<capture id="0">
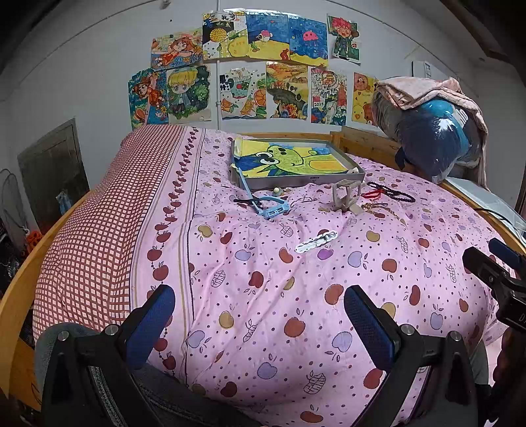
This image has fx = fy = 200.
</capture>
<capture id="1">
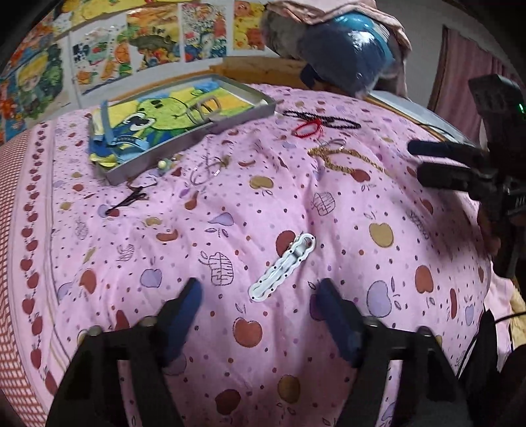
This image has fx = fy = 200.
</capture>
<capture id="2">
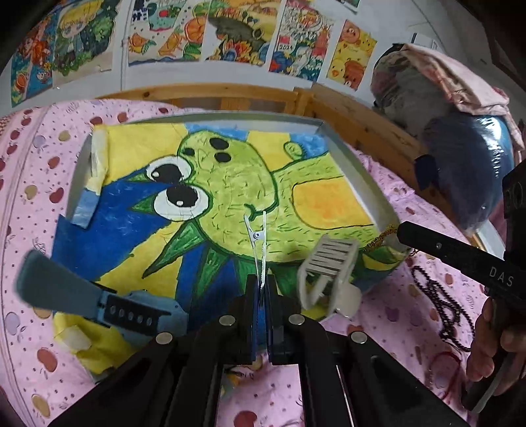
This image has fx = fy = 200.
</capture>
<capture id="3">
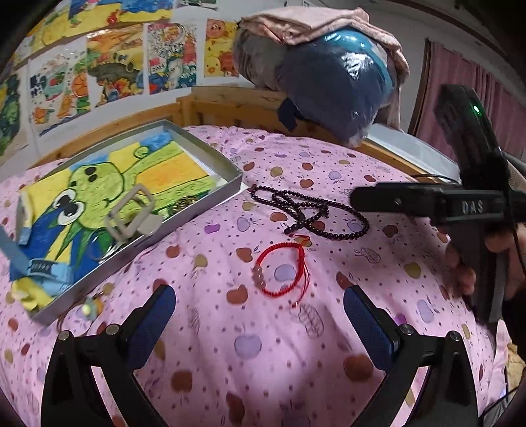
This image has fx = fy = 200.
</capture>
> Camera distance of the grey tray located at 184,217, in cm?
approximately 22.7 centimeters
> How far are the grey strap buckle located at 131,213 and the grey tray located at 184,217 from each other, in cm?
approximately 8.9 centimeters
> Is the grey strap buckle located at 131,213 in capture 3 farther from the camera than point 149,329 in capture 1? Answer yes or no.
yes
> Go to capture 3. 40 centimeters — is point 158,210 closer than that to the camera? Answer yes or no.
yes
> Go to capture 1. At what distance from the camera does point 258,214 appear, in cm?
approximately 14.7 centimeters
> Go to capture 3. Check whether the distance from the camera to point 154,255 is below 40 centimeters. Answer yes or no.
yes
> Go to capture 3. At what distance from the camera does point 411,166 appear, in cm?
approximately 37.0 centimeters
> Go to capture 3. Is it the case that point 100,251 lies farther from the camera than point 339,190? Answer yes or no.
no
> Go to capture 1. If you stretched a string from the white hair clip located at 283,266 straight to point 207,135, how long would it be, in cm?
approximately 26.4 centimeters
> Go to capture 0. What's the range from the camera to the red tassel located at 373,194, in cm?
approximately 35.8 centimeters
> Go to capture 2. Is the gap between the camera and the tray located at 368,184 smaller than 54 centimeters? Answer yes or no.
yes
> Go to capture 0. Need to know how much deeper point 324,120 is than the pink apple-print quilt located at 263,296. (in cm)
approximately 92.0 centimeters
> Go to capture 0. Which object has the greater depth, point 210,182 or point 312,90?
point 312,90
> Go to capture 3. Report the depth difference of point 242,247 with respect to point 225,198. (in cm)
approximately -8.0 centimeters
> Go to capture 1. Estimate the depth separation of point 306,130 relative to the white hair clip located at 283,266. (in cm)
approximately 12.5 centimeters
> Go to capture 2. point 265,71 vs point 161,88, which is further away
point 265,71
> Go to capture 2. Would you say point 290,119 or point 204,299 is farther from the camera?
point 290,119
